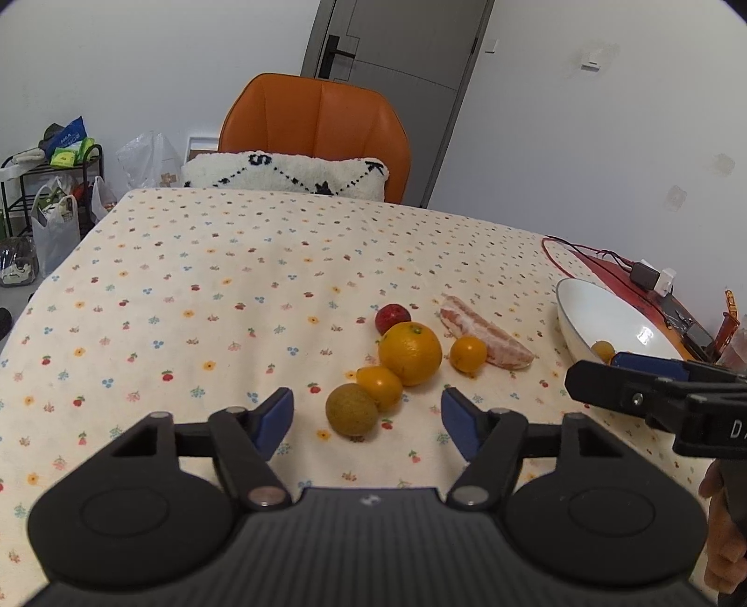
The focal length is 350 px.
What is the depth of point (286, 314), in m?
0.240
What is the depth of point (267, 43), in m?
1.241
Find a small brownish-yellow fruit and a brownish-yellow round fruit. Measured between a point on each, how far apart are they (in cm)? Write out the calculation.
Small brownish-yellow fruit: at (379, 382), depth ≈ 18.8 cm
Brownish-yellow round fruit: at (411, 353), depth ≈ 20.1 cm
Difference in the image plane ≈ 2.4 cm
Depth difference = 20.1 − 18.8 = 1.3 cm
Straight-line distance = √(difference in the image plane² + depth difference²) = √(2.4² + 1.3²) = 2.7 cm
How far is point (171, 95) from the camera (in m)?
1.250
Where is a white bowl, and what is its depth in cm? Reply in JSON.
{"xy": [592, 314], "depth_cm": 34.8}
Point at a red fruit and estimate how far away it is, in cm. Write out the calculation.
Position in the image: (390, 314)
Opposite edges: (375, 324), (406, 309)
Size in the image = √((406 − 375)² + (324 − 309)²) = 34 px
True size ≈ 2.4 cm
Depth = focal length × true size / size in the image = 350 × 2.4 / 34 = 24.7 cm
